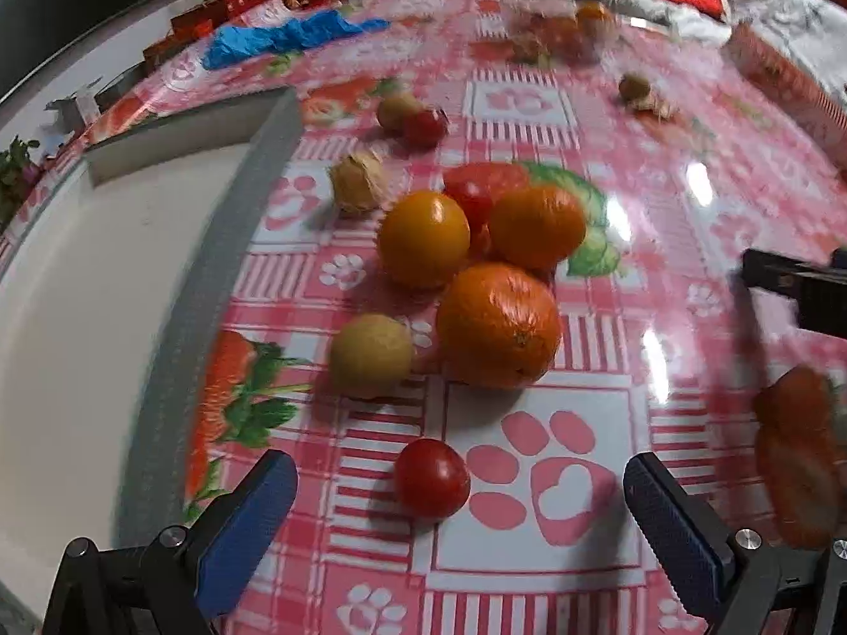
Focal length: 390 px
With the gripper opened to 1 cm, will the pale round fruit at [370, 351] fit between the fingers?
no
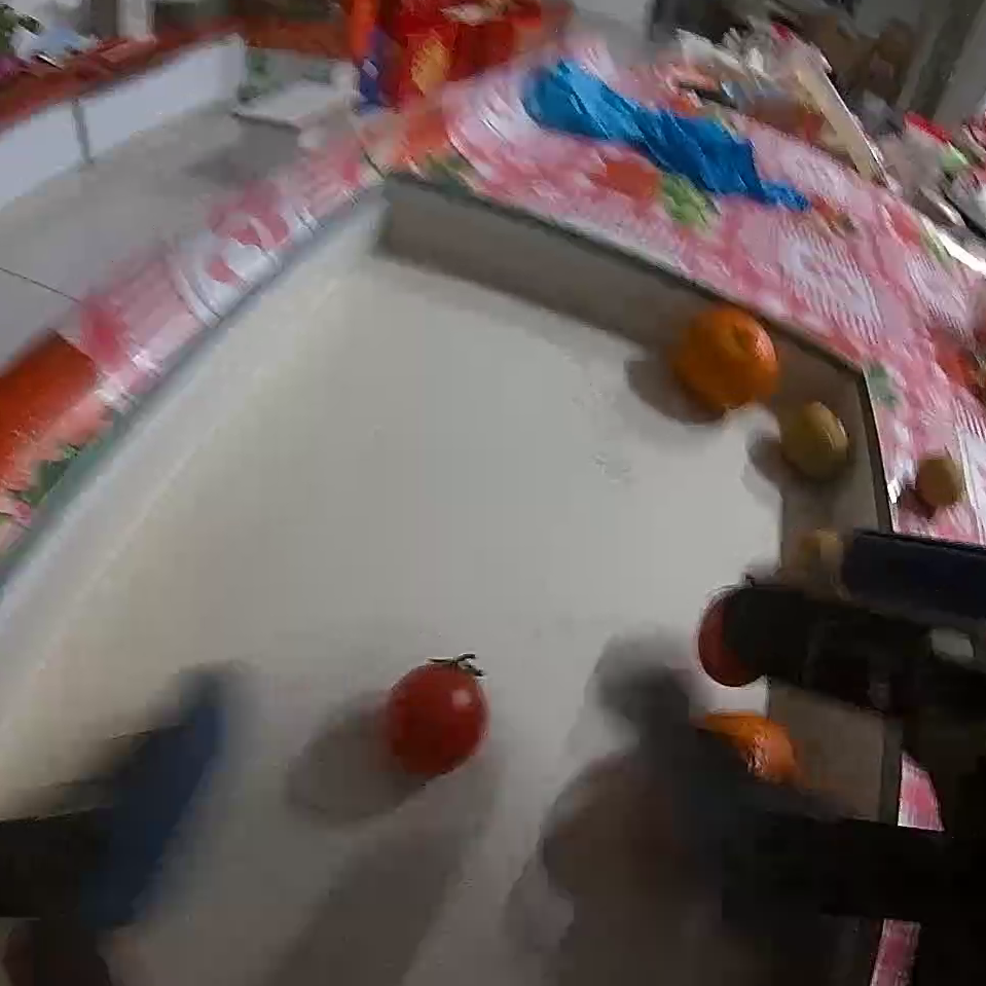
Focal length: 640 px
With the gripper opened to 1 cm, will the small red tomato at [434, 708] fit between the fingers?
no
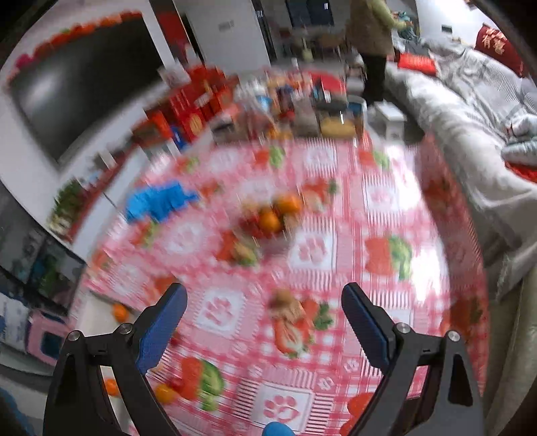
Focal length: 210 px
With the gripper opened to 1.4 cm, will the orange at [269, 221] fit between the fingers?
no
